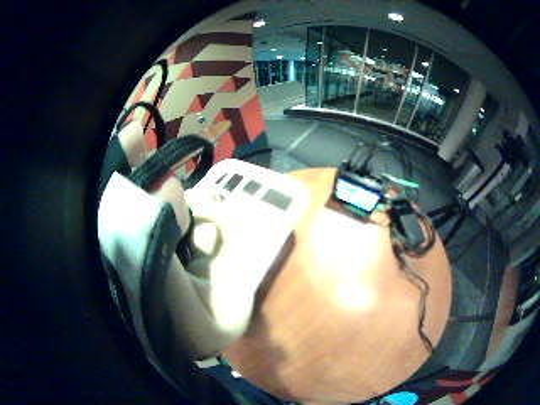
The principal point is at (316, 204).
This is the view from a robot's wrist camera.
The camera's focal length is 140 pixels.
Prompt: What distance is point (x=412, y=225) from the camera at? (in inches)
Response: 12.9 in

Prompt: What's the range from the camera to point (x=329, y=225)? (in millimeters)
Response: 366 mm

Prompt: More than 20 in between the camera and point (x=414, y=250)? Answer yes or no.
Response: No

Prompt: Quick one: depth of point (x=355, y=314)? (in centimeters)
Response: 23.1 cm

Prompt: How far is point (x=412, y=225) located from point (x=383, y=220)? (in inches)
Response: 3.5 in

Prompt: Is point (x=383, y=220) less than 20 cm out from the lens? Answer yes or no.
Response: No

